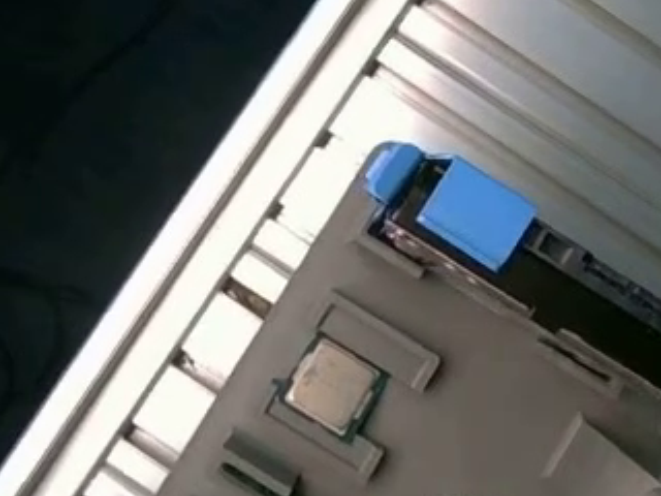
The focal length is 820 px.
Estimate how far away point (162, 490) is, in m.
0.36
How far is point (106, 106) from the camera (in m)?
1.17
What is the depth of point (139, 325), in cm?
37.0
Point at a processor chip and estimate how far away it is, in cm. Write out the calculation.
Location: (331, 389)
Edge pixels: (298, 365), (368, 409)
Apparent size = sqrt((368 - 298)^2 + (409 - 365)^2) = 83 px
Physical size: about 3.6 cm
Depth = focal length * physical size / apparent size = 820 * 3.6 / 83 = 35.6 cm
